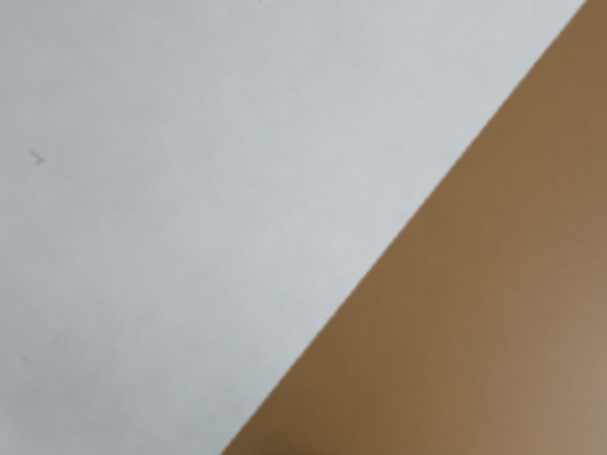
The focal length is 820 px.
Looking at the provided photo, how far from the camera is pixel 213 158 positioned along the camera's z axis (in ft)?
0.49

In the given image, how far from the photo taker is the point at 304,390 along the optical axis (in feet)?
0.49

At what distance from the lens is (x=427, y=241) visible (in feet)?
0.47

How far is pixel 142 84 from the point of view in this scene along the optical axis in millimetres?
153

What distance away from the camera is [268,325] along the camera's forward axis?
150mm

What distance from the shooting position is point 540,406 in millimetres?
141
